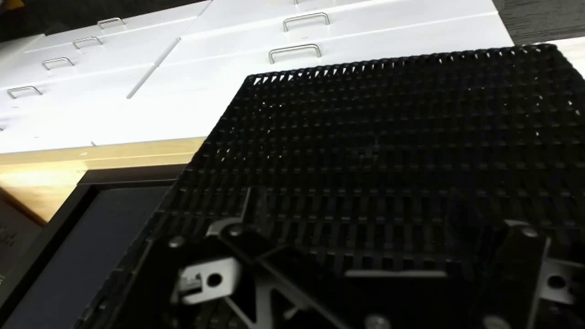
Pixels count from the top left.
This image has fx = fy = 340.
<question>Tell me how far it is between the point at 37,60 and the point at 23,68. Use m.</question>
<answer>Approximately 0.052 m</answer>
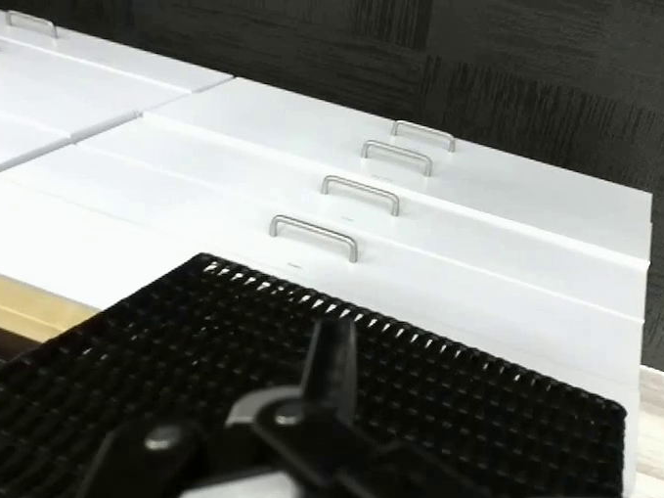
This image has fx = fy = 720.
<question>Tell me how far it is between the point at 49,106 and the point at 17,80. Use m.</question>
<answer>Approximately 0.116 m</answer>
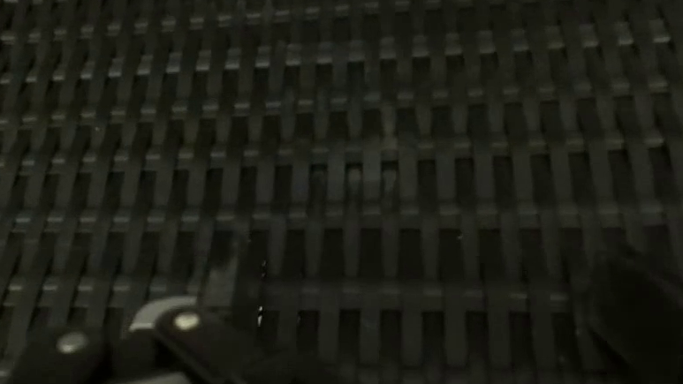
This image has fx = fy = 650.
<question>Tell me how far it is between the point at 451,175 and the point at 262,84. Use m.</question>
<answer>Approximately 0.083 m</answer>
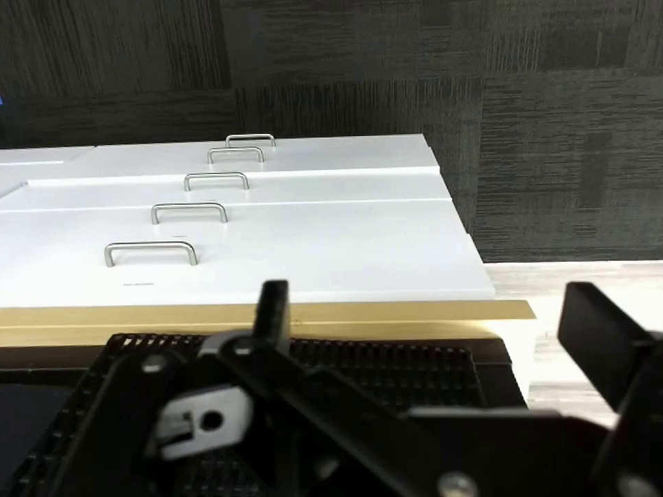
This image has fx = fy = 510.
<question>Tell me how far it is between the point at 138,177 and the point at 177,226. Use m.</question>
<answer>Approximately 0.289 m</answer>
